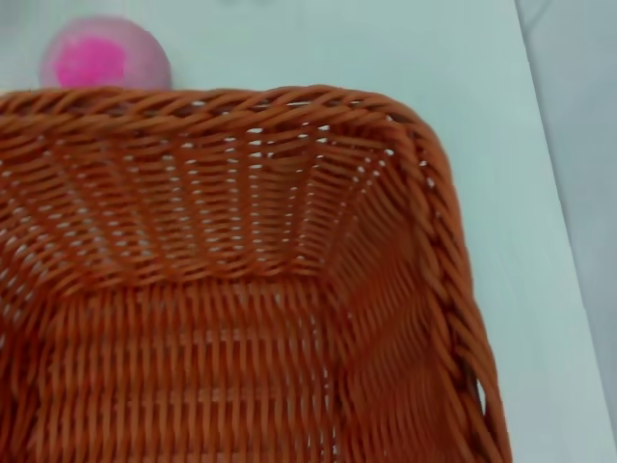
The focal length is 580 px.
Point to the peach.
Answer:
(102, 56)

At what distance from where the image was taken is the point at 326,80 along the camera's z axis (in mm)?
434

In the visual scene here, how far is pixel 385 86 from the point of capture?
44.9 cm

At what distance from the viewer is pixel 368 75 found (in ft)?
1.48

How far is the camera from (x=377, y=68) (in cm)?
45.7

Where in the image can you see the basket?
[240,288]
